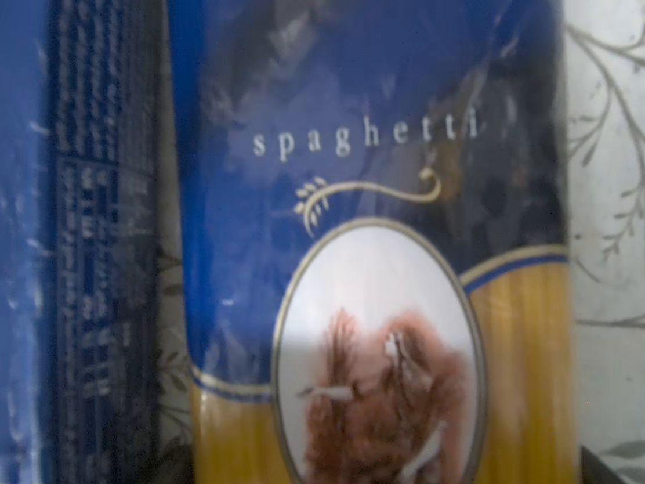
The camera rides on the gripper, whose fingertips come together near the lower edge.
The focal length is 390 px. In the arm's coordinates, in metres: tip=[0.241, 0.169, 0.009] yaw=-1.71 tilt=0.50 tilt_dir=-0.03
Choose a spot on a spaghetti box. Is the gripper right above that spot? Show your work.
Spaghetti box: at (3, 12)
Where the gripper would land: (375, 469)
Gap right in the picture ≈ -0.058 m
Gap up in the picture ≈ 0.086 m
Picture right, in the arm's axes = (cos(yaw), sin(yaw)) = (cos(-1.71), sin(-1.71)) = (-0.139, -0.990)
Picture up, in the arm's axes = (-sin(yaw), cos(yaw)) = (0.990, -0.139)
Move = gap right * picture right + gap up * picture up = -0.058 * (-0.139, -0.990) + 0.086 * (0.990, -0.139) = (0.093, 0.045) m
New position = tip + move = (0.241, 0.169) + (0.093, 0.045) = (0.334, 0.214) m
Distance to move = sqrt(0.093^2 + 0.045^2) = 0.103 m
Lined up (within 0.02 m)? 0.103 >= 0.02, so no
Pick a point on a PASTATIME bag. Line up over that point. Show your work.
PASTATIME bag: at (366, 50)
Where the gripper would land: (375, 469)
Gap right in the picture ≈ 0.001 m
Gap up in the picture ≈ 0.083 m
Picture right, in the arm's axes = (cos(yaw), sin(yaw)) = (cos(-1.71), sin(-1.71)) = (-0.139, -0.990)
Picture up, in the arm's axes = (-sin(yaw), cos(yaw)) = (0.990, -0.139)
Move = gap right * picture right + gap up * picture up = 0.001 * (-0.139, -0.990) + 0.083 * (0.990, -0.139) = (0.082, -0.013) m
New position = tip + move = (0.241, 0.169) + (0.082, -0.013) = (0.323, 0.156) m
Distance to move = sqrt(0.082^2 + (-0.013)^2) = 0.083 m
Lined up before the move (within 0.02 m)? 0.083 >= 0.02, so no
